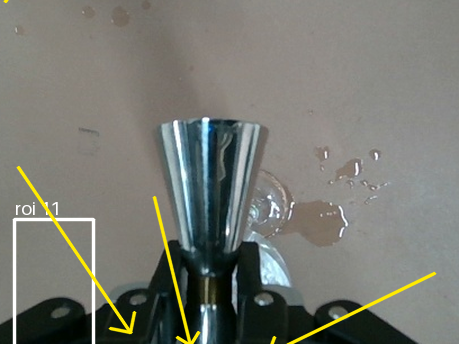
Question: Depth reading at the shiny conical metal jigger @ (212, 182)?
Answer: 0.134 m

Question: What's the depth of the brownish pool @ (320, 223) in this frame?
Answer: 0.390 m

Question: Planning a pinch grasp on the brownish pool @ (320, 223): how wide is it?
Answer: 0.048 m

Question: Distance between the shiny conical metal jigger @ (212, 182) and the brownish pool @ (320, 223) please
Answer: 0.278 m

